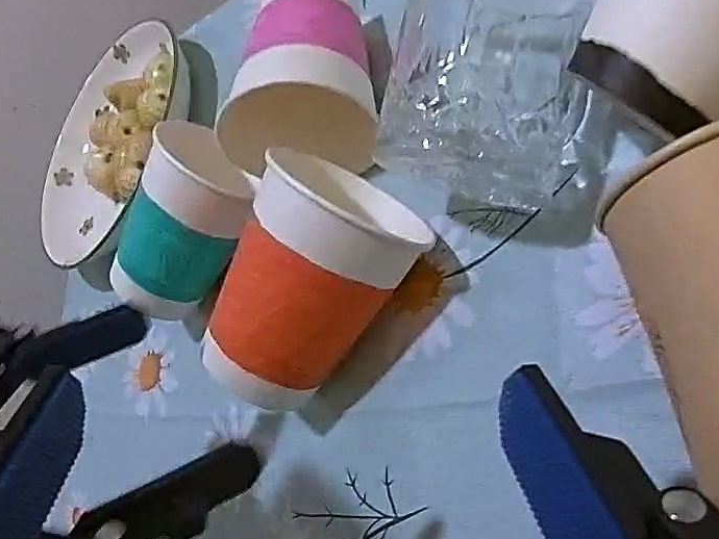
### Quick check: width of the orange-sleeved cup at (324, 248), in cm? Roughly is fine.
6 cm

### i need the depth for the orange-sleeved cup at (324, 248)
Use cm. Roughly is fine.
23 cm

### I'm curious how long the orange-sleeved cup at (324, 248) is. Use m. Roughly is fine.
0.11 m

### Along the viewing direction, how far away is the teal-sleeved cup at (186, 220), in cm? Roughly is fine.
31 cm

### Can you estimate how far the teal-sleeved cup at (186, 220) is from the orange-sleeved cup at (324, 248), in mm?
107 mm

